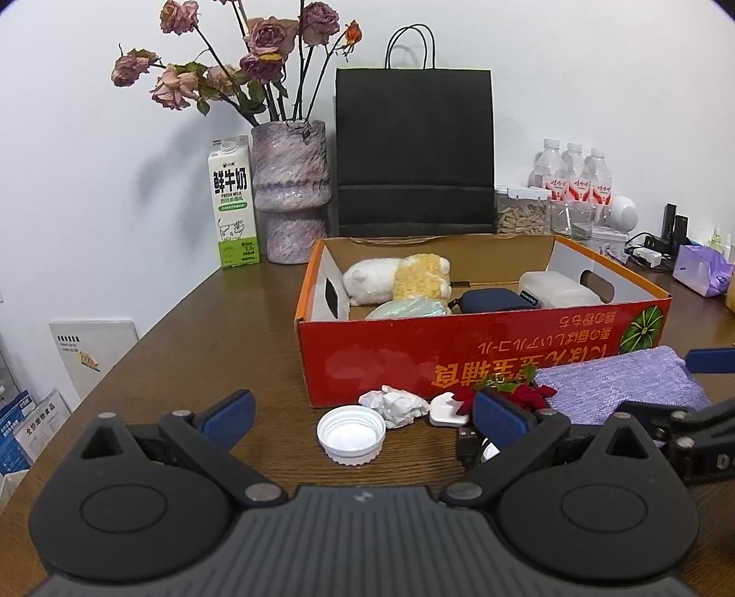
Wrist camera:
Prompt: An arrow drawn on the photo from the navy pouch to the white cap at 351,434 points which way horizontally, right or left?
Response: left

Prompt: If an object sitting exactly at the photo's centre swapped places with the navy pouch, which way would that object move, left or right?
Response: right

